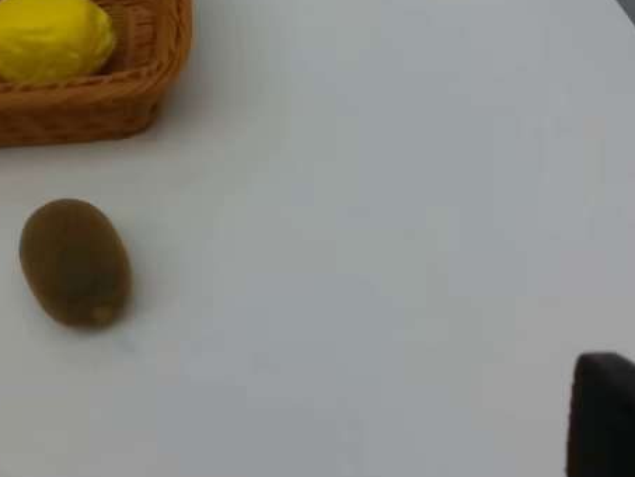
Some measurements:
The width across the kiwi works out to 5 cm.
Between the kiwi at column 74, row 263 and the light basket at column 10, row 112, the distance is 12 cm.
Comparing how far the kiwi and the light basket are from the camera, the nearer is the kiwi.
